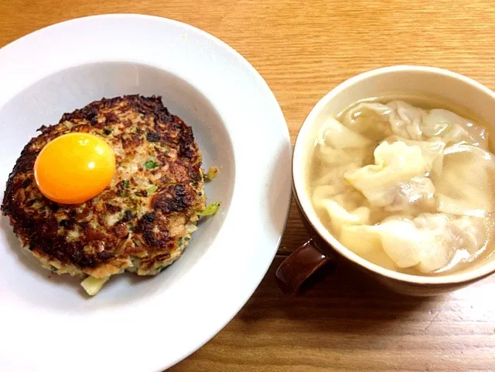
### Give me a length estimate for the wonton dumpling seen at x=418, y=239. (in centimeters) Answer in a sentence.
The physical length of the wonton dumpling seen at x=418, y=239 comes to roughly 6.8 cm.

### Depth of the wonton dumpling seen at x=418, y=239 from the viewer, in centimeters? Answer in a sentence.
From the lens, the wonton dumpling seen at x=418, y=239 is about 33.4 cm away.

### the yellow egg yolk seen at x=74, y=168, width
(in centimeters) Answer in a sentence.
The estimated width of the yellow egg yolk seen at x=74, y=168 is 3.8 cm.

### what is distance of the brown mug handle seen at x=300, y=266 to the camera
(in centimeters) Answer in a sentence.
The camera's distance to the brown mug handle seen at x=300, y=266 comes out to 33.2 cm.

